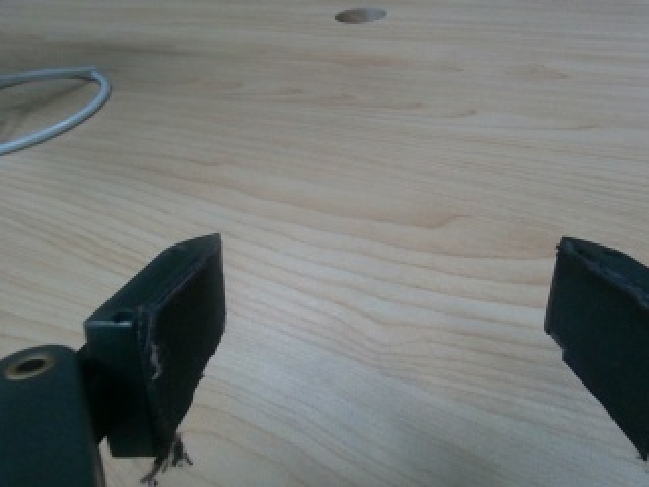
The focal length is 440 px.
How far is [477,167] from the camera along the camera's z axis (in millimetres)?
218

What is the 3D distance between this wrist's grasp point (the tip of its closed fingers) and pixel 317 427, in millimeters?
54

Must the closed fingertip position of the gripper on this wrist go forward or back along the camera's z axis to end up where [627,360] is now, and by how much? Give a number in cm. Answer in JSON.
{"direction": "back", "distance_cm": 4.1}

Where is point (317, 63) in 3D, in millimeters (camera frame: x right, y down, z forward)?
(-5, -138, 339)

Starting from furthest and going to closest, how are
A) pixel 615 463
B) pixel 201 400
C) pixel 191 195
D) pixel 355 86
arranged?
pixel 355 86 > pixel 191 195 > pixel 201 400 > pixel 615 463

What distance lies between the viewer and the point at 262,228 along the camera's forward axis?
202mm

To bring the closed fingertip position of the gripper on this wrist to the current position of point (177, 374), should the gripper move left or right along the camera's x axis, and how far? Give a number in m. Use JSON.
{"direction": "left", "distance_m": 0.038}

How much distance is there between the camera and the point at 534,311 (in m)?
0.151

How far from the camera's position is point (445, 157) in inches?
8.94

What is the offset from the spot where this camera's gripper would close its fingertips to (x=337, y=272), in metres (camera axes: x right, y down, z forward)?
(-0.008, 0.005, 0.064)

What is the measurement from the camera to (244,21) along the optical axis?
1.452 ft

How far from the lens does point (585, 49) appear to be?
307 mm

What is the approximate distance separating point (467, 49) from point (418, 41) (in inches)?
1.71

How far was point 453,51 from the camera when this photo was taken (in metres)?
0.329

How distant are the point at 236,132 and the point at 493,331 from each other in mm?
193

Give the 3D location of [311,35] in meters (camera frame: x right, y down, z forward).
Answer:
(-0.011, -0.183, 0.387)

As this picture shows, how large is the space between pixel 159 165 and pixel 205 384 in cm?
15.0

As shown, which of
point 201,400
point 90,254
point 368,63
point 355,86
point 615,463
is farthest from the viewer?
point 368,63

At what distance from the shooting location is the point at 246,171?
23.8 centimetres

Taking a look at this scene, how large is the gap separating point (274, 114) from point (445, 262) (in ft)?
0.536

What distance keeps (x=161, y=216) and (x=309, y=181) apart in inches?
2.92

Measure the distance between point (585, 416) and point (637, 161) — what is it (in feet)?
0.477

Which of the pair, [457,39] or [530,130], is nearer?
[530,130]

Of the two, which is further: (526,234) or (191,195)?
(191,195)

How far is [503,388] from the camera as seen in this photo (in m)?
0.132

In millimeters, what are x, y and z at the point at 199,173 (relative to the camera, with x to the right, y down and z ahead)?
(-68, -38, 243)
